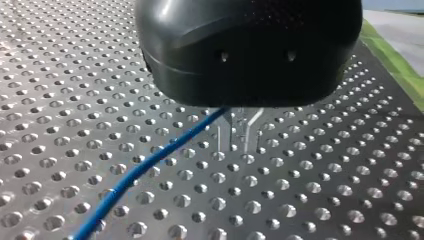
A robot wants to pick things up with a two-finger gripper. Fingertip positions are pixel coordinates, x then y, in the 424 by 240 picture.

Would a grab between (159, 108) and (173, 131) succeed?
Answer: No

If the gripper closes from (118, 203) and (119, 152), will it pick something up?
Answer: No

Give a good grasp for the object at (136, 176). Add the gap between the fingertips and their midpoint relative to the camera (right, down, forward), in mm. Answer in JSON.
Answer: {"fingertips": [[159, 138], [200, 189]], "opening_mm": 49, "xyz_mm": [-22, 19, 180]}

